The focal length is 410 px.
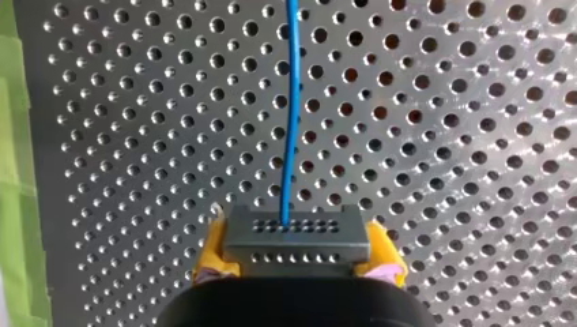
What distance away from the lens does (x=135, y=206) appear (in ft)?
0.976

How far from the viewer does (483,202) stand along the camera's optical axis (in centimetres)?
25.7

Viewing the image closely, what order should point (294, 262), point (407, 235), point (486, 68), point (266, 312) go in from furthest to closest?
point (407, 235), point (486, 68), point (294, 262), point (266, 312)

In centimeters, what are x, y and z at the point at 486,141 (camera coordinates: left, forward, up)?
(-11.4, 23.9, 2.0)

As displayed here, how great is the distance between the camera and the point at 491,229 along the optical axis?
258 mm

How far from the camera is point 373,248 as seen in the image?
11.6 cm

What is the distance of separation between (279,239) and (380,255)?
28 millimetres

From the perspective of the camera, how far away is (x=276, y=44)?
239 mm

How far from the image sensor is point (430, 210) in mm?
263

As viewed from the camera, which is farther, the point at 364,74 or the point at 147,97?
the point at 147,97

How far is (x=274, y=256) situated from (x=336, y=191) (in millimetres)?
157

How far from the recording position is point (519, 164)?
24.3 centimetres

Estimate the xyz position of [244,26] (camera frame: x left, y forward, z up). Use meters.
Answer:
(0.027, 0.239, 0.086)

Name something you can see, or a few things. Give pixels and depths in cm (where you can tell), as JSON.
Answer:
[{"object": "blue cable", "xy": [291, 102]}, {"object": "grey connector", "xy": [297, 233], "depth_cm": 11.5}]

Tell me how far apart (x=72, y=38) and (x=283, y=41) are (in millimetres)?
135

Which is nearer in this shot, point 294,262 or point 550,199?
point 294,262

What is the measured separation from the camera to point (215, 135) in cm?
26.6

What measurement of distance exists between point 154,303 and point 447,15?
291 millimetres
